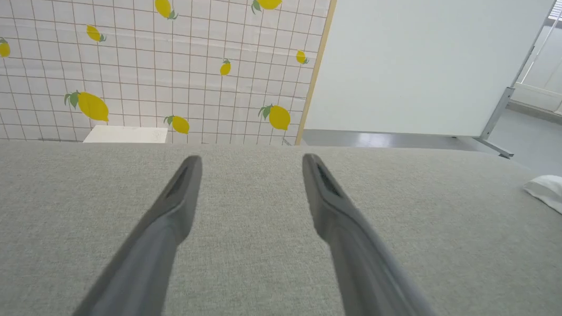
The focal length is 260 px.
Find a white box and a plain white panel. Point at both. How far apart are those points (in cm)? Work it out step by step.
White box: at (125, 134), depth ≈ 78.8 cm
Plain white panel: at (423, 42), depth ≈ 104.0 cm
Gap across the image ≈ 117.6 cm
Depth gap = 104.0 - 78.8 = 25.2 cm
Total distance = √(gap across the image² + depth gap²) = √(117.6² + 25.2²) = 120.3 cm
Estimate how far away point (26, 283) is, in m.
0.159
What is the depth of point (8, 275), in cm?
16.1
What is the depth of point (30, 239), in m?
0.186
